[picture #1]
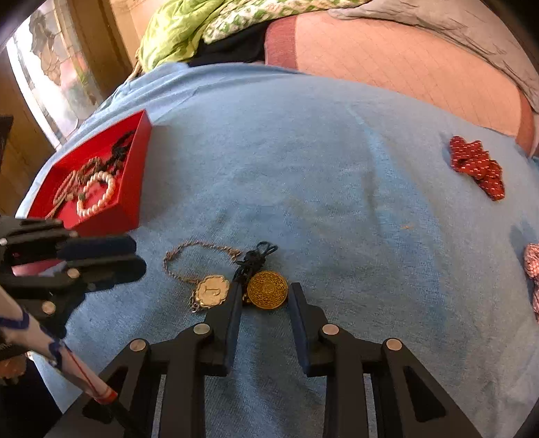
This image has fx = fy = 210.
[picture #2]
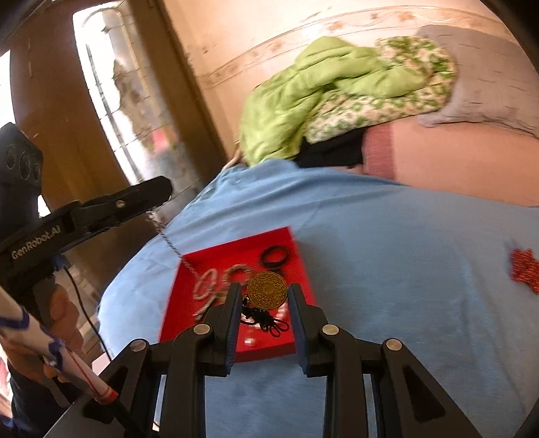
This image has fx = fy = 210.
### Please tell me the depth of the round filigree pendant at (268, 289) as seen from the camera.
About 12.1cm

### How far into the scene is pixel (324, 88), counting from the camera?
About 61.1cm

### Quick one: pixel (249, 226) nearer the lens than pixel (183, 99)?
Yes

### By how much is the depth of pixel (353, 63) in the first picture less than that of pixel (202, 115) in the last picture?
73.3cm

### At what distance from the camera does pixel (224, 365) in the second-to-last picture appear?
About 6.0cm

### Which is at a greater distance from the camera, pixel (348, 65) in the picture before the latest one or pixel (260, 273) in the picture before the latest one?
Pixel (348, 65) in the picture before the latest one

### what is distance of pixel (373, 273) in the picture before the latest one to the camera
About 12.6cm

